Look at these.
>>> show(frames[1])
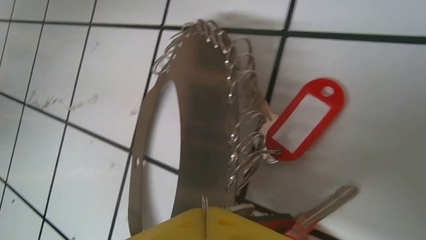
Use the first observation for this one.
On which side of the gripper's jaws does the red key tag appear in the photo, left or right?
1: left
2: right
2
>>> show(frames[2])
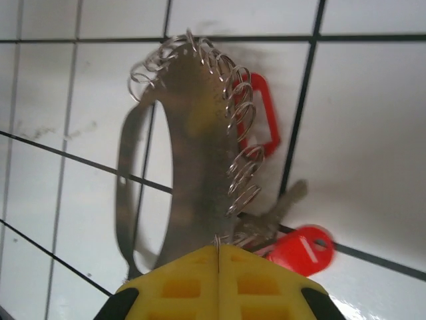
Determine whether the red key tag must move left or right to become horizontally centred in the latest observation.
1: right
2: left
2
